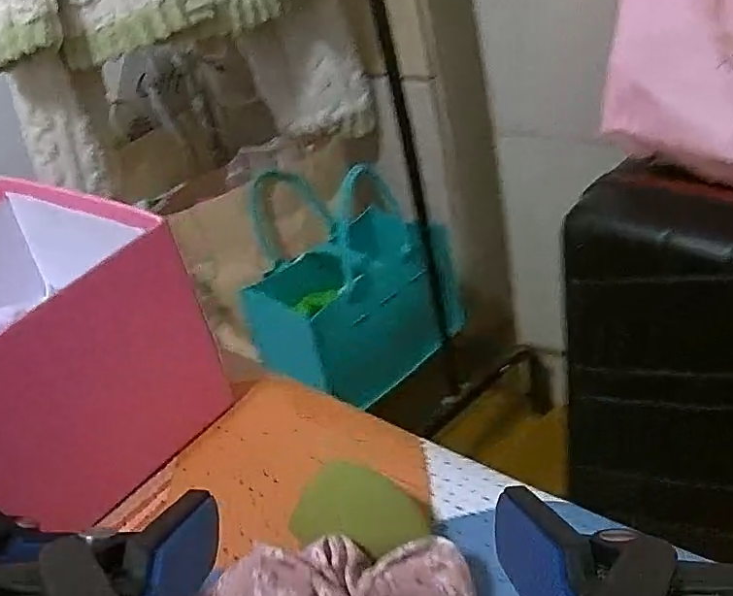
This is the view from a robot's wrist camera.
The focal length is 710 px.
The additional distance from the camera to the spot at x=65, y=149, beyond the spot at x=56, y=314, is 716 millimeters.
Taking depth into account, the teal bag seen at x=356, y=300 and the spot at x=65, y=149 are 488 millimeters apart.
The spot at x=404, y=568 is at a depth of 233 millimeters.
The camera is separated from the spot at x=407, y=578 by 228 millimeters.
Taking depth into account, the spot at x=24, y=279 and the spot at x=239, y=425 are 221 millimeters apart.
